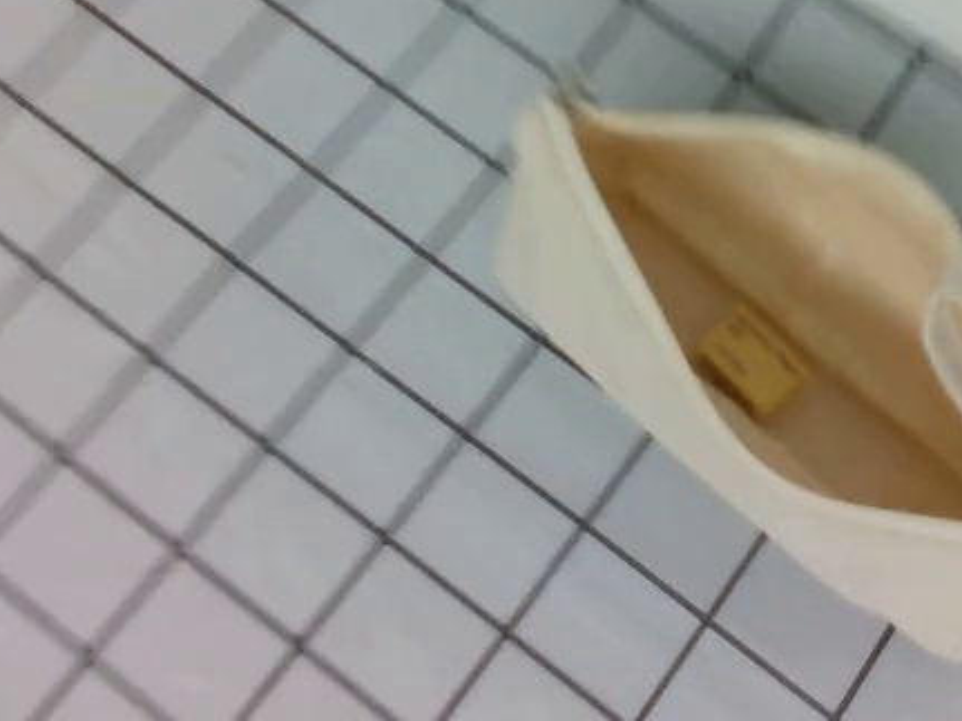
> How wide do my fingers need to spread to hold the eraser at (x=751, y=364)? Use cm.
~2.4 cm
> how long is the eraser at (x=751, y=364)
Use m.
~0.035 m
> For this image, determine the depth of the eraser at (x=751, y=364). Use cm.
~45.8 cm
